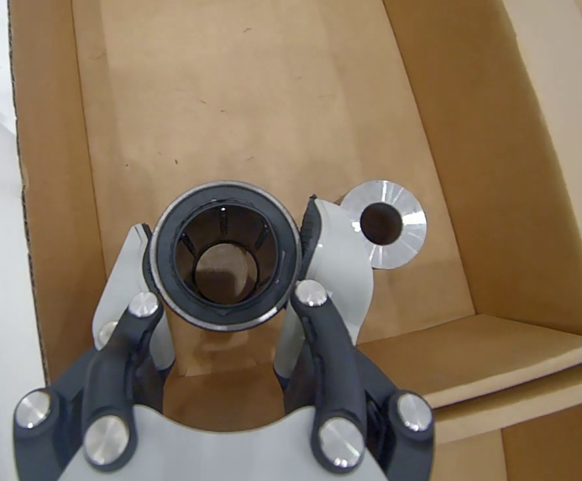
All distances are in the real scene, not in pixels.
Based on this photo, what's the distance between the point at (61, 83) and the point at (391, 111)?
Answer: Somewhere around 19.1 centimeters.
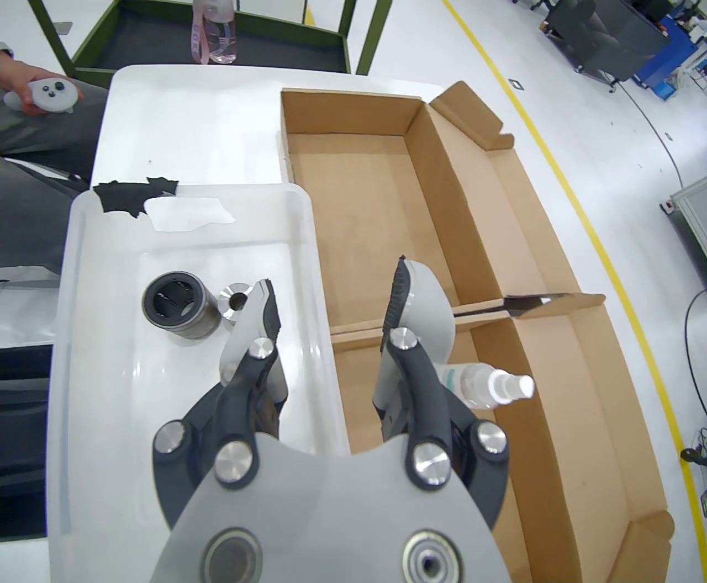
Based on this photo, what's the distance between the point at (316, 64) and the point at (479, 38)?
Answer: Somewhere around 220.4 centimeters.
